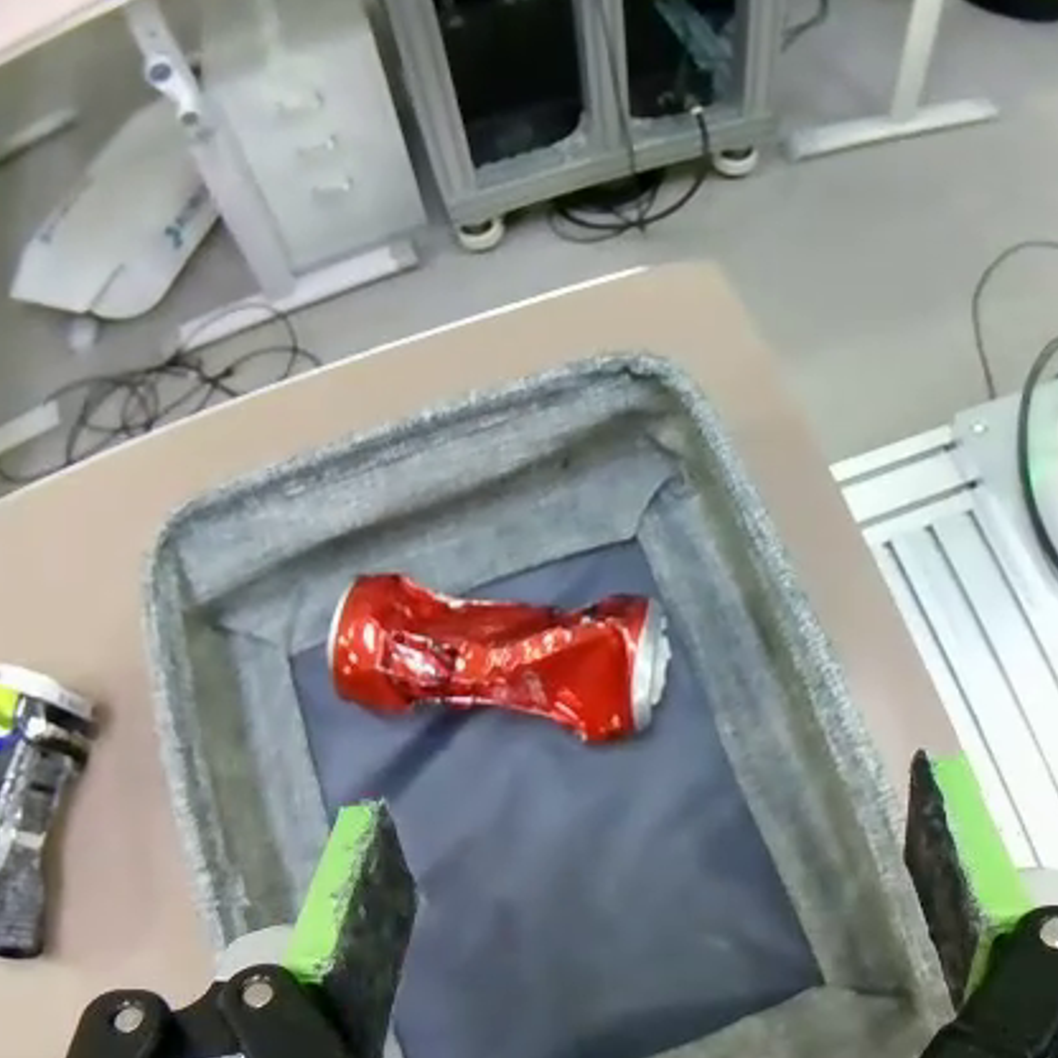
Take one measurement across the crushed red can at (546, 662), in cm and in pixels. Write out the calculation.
Actual span ≈ 12.7 cm
Endpoints: (328, 644), (665, 673)
Span in the image = √((665 - 328)² + (673 - 644)²) = 338 px
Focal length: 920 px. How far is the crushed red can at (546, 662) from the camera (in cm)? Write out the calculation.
Distance = focal length × actual span / span in the image = 920 × 12.7 / 338 = 34.6 cm
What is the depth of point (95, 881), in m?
0.352
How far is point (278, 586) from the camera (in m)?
0.366
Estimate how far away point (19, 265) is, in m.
1.607
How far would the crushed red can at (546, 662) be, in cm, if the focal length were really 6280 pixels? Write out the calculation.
Distance = focal length × actual span / span in the image = 6280 × 12.7 / 338 = 236.0 cm
